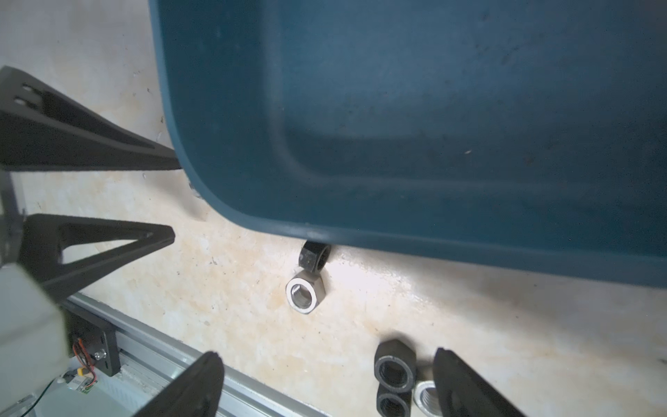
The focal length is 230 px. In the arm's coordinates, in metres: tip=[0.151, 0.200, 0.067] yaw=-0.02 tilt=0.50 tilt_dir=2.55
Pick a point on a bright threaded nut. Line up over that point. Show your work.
Bright threaded nut: pixel (306, 295)
Where the gripper would land: (370, 289)
Offset right in the image ≈ -0.045 m
Offset up in the image ≈ -0.013 m
Image right, in the arm's axes = (cos(yaw), sin(yaw)) = (cos(-0.02), sin(-0.02)) = (1.000, -0.020)
Image up, in the arm's axes = (-sin(yaw), cos(yaw)) = (0.020, 1.000)
Move = offset right × image right + offset up × image up = -0.045 × (1.000, -0.020) + (-0.013) × (0.020, 1.000) = (-0.045, -0.012) m
New position = tip + move = (0.151, 0.200) + (-0.045, -0.012) = (0.106, 0.188) m
Length of the move = √((-0.045)² + (-0.012)²) = 0.047 m
Lined up already (within 0.02 m)? 0.047 ≥ 0.02, so no
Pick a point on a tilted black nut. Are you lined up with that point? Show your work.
Tilted black nut: pixel (314, 257)
Where the gripper would land: (370, 289)
Offset right in the image ≈ -0.029 m
Offset up in the image ≈ 0.021 m
Image right, in the arm's axes = (cos(yaw), sin(yaw)) = (cos(-0.02), sin(-0.02)) = (1.000, -0.020)
Image up, in the arm's axes = (-sin(yaw), cos(yaw)) = (0.020, 1.000)
Move = offset right × image right + offset up × image up = -0.029 × (1.000, -0.020) + 0.021 × (0.020, 1.000) = (-0.029, 0.022) m
New position = tip + move = (0.151, 0.200) + (-0.029, 0.022) = (0.122, 0.222) m
Length of the move = √((-0.029)² + 0.022²) = 0.036 m
Lined up (within 0.02 m)? 0.036 ≥ 0.02, so no
